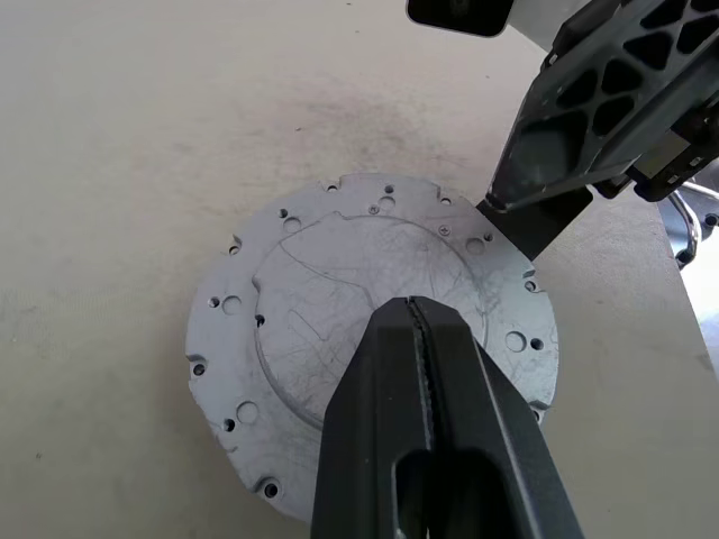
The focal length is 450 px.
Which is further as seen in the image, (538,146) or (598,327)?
(598,327)

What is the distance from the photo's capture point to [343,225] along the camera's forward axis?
0.440 feet

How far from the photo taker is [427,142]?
9.21 inches

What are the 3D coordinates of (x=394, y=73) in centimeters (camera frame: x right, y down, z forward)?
(2.1, -12.0, 26.8)

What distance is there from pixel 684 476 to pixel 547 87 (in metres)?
0.140

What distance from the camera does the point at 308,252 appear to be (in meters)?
0.128

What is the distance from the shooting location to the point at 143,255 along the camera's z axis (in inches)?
6.18

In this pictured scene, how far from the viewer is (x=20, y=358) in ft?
0.431

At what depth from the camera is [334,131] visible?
222 millimetres

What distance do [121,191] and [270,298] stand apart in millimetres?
98

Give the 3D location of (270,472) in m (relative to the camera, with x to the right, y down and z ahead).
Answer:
(-0.020, 0.046, 0.100)

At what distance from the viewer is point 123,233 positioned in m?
0.162

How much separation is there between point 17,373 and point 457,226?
13.9cm

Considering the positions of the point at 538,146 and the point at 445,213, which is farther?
the point at 445,213

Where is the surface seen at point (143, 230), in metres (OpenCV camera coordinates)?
(-0.081, -0.015, 0.164)

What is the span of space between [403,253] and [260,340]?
4.8 cm

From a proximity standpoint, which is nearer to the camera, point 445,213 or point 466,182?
point 445,213

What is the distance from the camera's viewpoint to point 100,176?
0.580 feet

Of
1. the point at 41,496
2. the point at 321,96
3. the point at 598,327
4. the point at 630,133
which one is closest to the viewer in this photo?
the point at 630,133

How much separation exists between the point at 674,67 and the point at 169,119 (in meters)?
0.194

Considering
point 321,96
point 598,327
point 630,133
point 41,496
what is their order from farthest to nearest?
point 321,96, point 598,327, point 41,496, point 630,133

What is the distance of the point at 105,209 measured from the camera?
6.60 inches

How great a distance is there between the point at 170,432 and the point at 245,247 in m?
0.056
